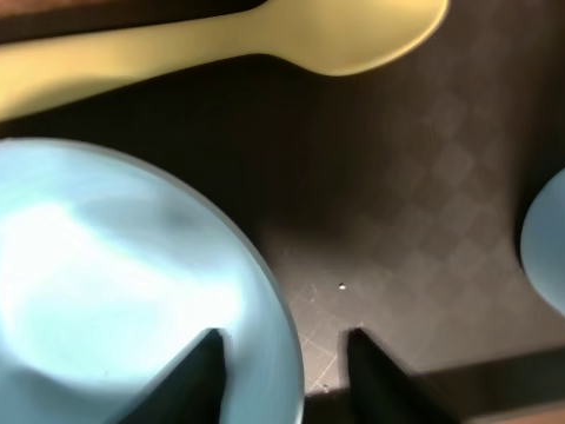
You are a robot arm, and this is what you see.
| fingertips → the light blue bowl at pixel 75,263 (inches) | 3.1 |
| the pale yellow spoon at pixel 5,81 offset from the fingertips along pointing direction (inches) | 2.1 |
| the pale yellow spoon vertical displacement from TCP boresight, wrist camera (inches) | up: 2.2 |
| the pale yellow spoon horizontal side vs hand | left |
